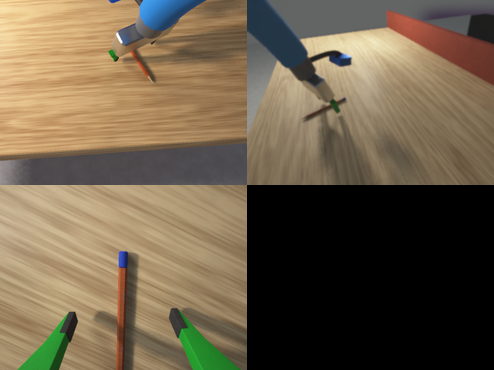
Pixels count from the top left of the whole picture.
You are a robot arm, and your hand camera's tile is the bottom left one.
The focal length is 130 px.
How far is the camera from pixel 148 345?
0.133 meters

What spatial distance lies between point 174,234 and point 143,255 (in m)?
0.032

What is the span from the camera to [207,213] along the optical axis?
10.9 centimetres

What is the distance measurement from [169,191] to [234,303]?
4.64 inches

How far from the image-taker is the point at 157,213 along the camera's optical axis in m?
0.110

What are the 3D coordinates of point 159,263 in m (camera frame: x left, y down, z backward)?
(-0.034, -0.013, -0.118)

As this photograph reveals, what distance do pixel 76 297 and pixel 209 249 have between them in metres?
0.131

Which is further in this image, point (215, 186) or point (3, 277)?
point (3, 277)

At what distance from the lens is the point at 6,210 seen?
0.115 m

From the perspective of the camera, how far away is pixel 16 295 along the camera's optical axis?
0.129 meters

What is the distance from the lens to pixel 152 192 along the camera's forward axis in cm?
10.8

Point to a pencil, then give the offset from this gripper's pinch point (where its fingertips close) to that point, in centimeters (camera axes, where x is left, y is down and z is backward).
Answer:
[121,309], offset (0.2, -0.5, -0.2)

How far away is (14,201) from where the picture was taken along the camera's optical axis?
11.4cm

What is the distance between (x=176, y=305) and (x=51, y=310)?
4.95 inches

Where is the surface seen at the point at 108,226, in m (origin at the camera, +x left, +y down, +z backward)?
(0.014, -0.045, -0.114)

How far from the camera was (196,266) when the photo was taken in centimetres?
11.7

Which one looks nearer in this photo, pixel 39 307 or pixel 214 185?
pixel 214 185
